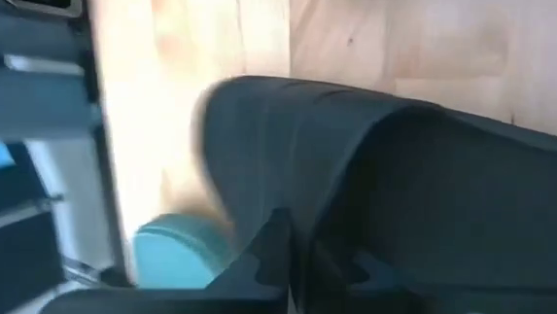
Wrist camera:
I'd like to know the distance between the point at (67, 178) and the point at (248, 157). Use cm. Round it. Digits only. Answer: 21
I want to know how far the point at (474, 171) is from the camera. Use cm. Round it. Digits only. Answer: 14
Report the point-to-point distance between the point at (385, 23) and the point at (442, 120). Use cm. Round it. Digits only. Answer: 5
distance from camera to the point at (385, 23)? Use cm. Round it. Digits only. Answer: 15
